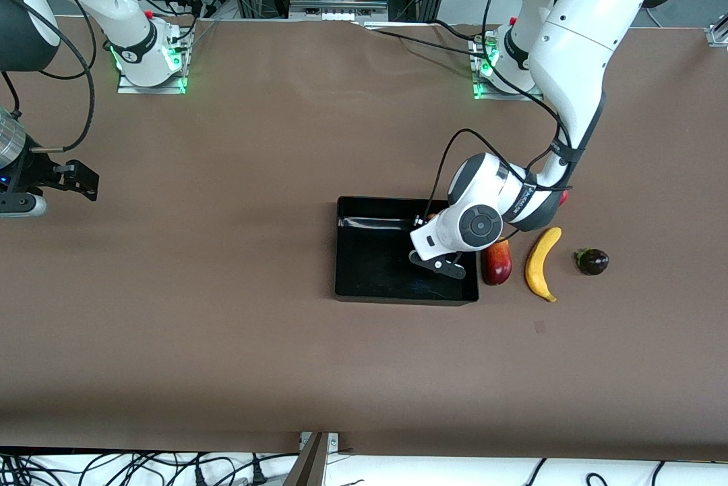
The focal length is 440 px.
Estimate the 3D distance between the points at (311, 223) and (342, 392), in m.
0.417
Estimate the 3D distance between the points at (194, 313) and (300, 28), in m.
0.885
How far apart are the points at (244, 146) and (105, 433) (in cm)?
76.9
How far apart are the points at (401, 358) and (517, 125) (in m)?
0.720
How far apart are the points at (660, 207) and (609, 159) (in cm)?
17.7
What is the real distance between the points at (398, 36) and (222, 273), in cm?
85.8
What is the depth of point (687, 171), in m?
1.177
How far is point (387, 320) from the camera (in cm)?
105.3
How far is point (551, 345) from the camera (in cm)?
103.1
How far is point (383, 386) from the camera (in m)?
1.005
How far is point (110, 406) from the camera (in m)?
0.990
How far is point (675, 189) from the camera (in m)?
1.160
